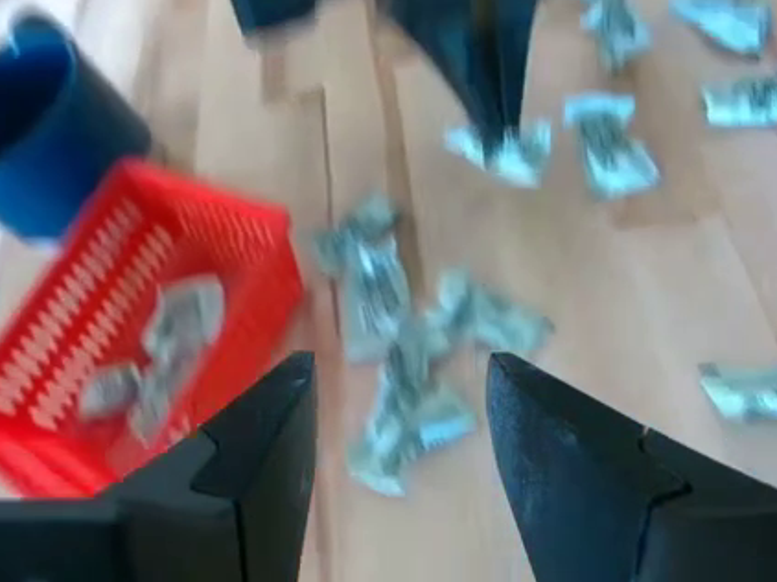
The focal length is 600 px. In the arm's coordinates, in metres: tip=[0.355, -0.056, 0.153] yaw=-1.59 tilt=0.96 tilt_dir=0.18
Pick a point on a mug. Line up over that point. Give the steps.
Mug: at (56, 155)
Spot straight below the gripper: (482, 528)
Gap right in the picture ~ -0.185 m
Gap up in the picture ~ 0.173 m
Picture right, in the arm's axes = (cos(yaw), sin(yaw)) = (cos(-1.59), sin(-1.59)) = (-0.019, -1.000)
Picture up, in the arm's axes = (-sin(yaw), cos(yaw)) = (1.000, -0.019)
Move = gap right * picture right + gap up * picture up = -0.185 * (-0.019, -1.000) + 0.173 * (1.000, -0.019) = (0.177, 0.182) m
New position = tip + move = (0.355, -0.056) + (0.177, 0.182) = (0.532, 0.126) m
Length of the move = sqrt(0.177**2 + 0.182**2) = 0.254 m
Lined up already (within 0.02 m)? 0.254 >= 0.02, so no
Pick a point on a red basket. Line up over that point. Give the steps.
Red basket: at (166, 229)
Spot straight below the gripper: (482, 528)
Gap right in the picture ~ -0.149 m
Gap up in the picture ~ 0.158 m
Picture right, in the arm's axes = (cos(yaw), sin(yaw)) = (cos(-1.59), sin(-1.59)) = (-0.019, -1.000)
Picture up, in the arm's axes = (-sin(yaw), cos(yaw)) = (1.000, -0.019)
Move = gap right * picture right + gap up * picture up = -0.149 * (-0.019, -1.000) + 0.158 * (1.000, -0.019) = (0.161, 0.146) m
New position = tip + move = (0.355, -0.056) + (0.161, 0.146) = (0.516, 0.090) m
Length of the move = sqrt(0.161**2 + 0.146**2) = 0.217 m
Lined up already (within 0.02 m)? 0.217 >= 0.02, so no
